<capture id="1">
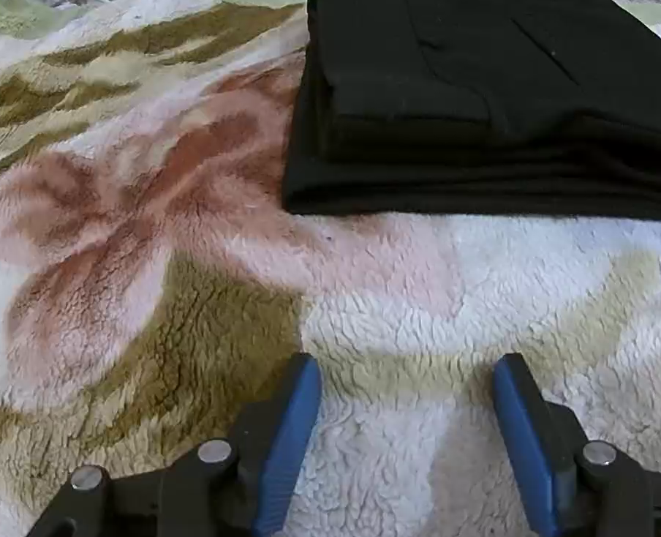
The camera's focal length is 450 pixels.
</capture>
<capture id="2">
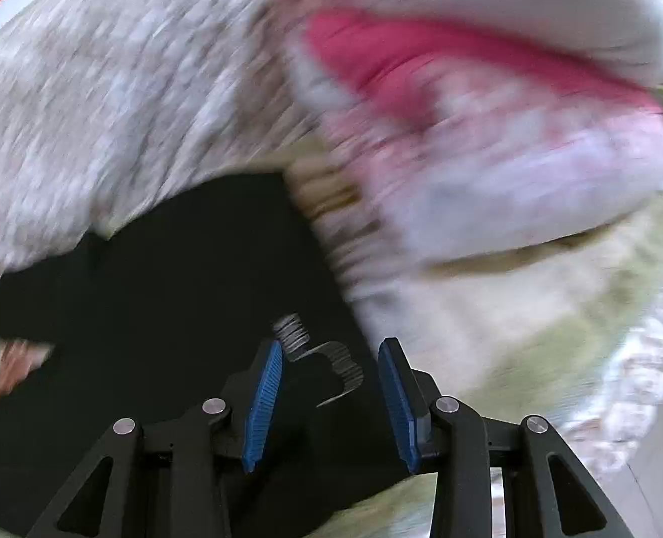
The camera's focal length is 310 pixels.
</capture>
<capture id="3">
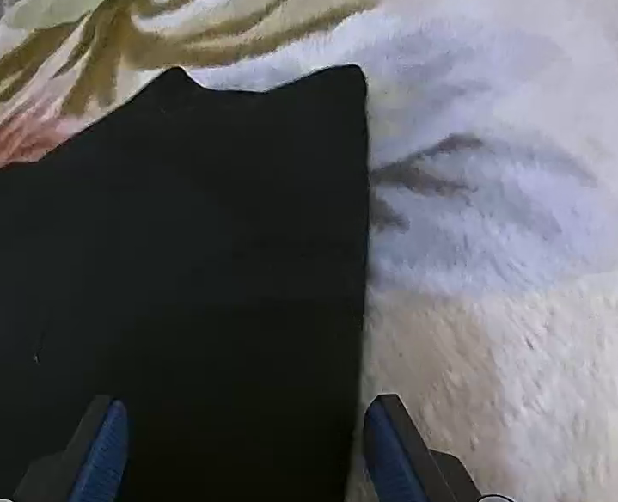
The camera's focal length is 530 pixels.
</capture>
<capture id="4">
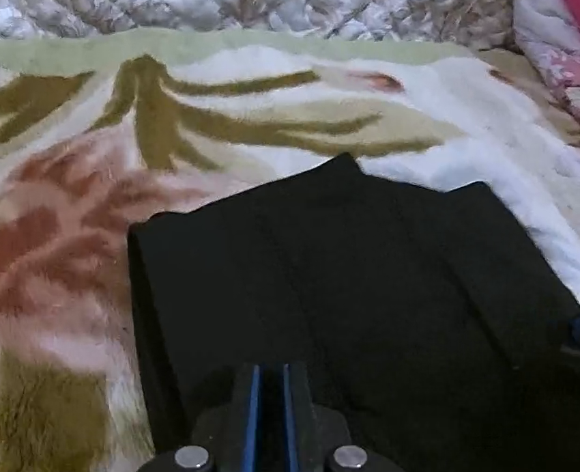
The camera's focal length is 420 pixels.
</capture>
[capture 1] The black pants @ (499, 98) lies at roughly 134 mm from the camera.
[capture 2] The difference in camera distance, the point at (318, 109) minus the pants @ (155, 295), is 165 mm.
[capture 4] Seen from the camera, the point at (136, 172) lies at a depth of 225 mm.
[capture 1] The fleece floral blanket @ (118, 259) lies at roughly 158 mm from the camera.
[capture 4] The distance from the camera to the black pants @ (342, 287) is 159 mm.
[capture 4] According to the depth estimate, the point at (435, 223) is 201 mm from the camera.
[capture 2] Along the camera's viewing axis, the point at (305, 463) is 137 mm out.
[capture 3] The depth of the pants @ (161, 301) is 152 mm.
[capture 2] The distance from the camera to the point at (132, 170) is 392 mm.
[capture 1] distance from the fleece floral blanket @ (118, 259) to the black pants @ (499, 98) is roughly 148 mm
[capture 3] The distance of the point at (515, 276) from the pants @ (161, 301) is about 100 mm.
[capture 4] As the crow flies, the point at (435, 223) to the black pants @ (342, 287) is 72 mm.
